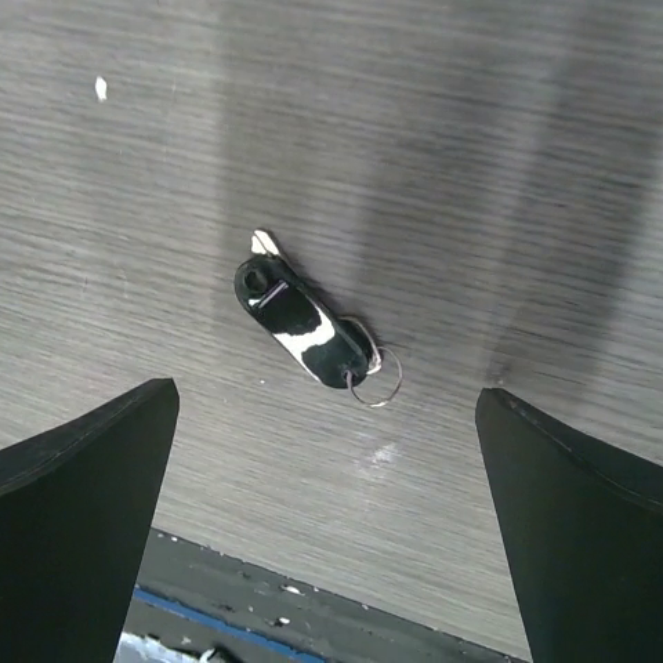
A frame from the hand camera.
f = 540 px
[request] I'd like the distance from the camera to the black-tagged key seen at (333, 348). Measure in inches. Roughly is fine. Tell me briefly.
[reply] I'd estimate 6 inches.
